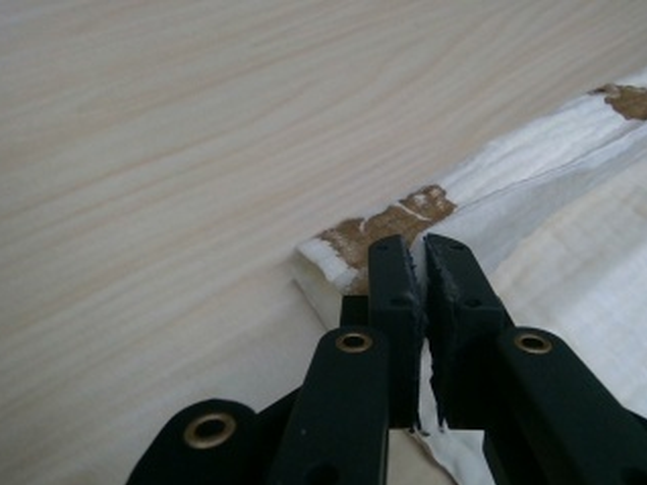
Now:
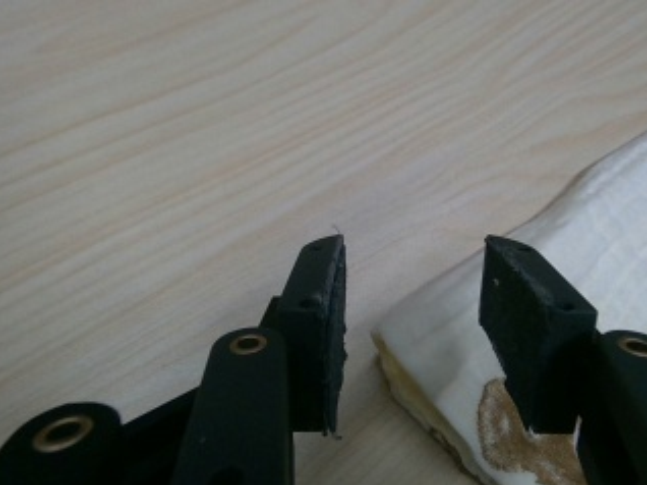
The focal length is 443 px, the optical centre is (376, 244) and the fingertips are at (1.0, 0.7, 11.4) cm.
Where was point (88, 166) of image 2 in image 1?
[123, 208]
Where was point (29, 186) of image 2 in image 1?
[73, 225]
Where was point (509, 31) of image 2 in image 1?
[482, 94]
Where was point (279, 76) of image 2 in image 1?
[285, 132]
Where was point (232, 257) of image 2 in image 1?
[245, 287]
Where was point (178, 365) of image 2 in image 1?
[199, 377]
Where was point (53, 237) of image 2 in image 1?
[94, 269]
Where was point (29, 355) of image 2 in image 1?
[74, 367]
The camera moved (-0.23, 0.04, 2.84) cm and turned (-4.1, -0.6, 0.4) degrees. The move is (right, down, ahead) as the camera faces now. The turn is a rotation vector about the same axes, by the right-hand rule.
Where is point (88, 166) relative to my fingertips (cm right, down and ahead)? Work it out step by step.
In image 1: (123, 208)
Lens distortion: small
With the camera's turn undone = (123, 208) rotated by (4.1, 0.6, -0.4) degrees = (127, 178)
Parallax in x = 127 - 88 = 39 px
Pixels from centre = 127 - 376 = -249 px
Depth = (focal length * move right - pixels from centre * move ahead) / parallax = (443 * (-0.23) - (-249) * 2.84) / 39 = (-101.89 - (-707.16)) / 39 = 605.27 / 39 = 15.5 cm
Right of the camera = (x - centre x) * depth / focal length = (88 - 376) * 15.5 / 443 = -10.1 cm
Down from the camera = (y - centre y) * depth / focal length = (166 - 244) * 15.5 / 443 = -2.7 cm
Offset = (right, down, depth) - fingertips = (-10.1, -2.7, 15.5) - (1.0, 0.7, 11.4) = (-11.1, -3.4, 4.1) cm
Would closing now pinch that exact spot? no
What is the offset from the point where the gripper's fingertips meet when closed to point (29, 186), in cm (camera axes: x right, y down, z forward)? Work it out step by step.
In image 1: (73, 225)
Lens distortion: small
With the camera's turn undone = (73, 225) rotated by (4.1, 0.6, -0.4) degrees = (78, 195)
Parallax in x = 78 - 29 = 49 px
Pixels from centre = 78 - 376 = -298 px
Depth = (focal length * move right - pixels from centre * move ahead) / parallax = (443 * (-0.23) - (-298) * 2.84) / 49 = (-101.89 - (-846.32)) / 49 = 744.43 / 49 = 15.2 cm
Right of the camera = (x - centre x) * depth / focal length = (29 - 376) * 15.2 / 443 = -11.9 cm
Down from the camera = (y - centre y) * depth / focal length = (186 - 244) * 15.2 / 443 = -2.0 cm
Offset = (right, down, depth) - fingertips = (-11.9, -2.0, 15.2) - (1.0, 0.7, 11.4) = (-12.9, -2.7, 3.8) cm
Would closing now pinch that exact spot? no
